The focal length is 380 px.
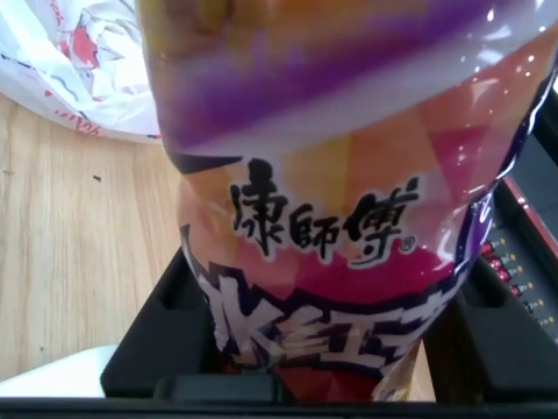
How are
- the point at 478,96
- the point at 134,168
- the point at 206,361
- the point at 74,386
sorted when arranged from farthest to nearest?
the point at 134,168 > the point at 74,386 > the point at 206,361 > the point at 478,96

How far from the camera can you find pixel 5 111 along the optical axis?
221 millimetres

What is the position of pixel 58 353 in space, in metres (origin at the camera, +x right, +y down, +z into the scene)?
(-0.104, 0.068, 0.180)

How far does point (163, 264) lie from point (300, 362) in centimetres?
22.9

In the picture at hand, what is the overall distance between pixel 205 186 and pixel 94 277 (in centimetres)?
18.9

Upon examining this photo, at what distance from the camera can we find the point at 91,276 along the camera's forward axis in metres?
0.219

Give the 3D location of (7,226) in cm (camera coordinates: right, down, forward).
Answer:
(-13.4, 0.8, 18.9)

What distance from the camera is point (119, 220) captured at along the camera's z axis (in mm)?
265

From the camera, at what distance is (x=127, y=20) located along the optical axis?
390 millimetres

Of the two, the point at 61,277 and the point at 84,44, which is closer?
the point at 61,277

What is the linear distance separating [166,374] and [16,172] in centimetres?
19.4

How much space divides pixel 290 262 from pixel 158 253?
0.799 feet

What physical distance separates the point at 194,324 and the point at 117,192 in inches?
8.98

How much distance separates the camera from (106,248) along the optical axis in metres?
0.241

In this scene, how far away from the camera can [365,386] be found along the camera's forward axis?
0.079 meters

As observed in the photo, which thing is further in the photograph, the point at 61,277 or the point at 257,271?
the point at 61,277

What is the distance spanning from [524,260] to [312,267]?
2.743 metres

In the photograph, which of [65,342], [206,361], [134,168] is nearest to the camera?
[206,361]

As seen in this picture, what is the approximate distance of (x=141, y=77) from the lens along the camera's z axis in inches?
13.39

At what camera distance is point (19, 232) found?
0.634 ft

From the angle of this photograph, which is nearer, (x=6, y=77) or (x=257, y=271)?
(x=257, y=271)

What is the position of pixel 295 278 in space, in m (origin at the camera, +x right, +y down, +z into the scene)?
(0.003, 0.012, 0.065)

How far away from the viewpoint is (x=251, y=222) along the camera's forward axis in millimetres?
62
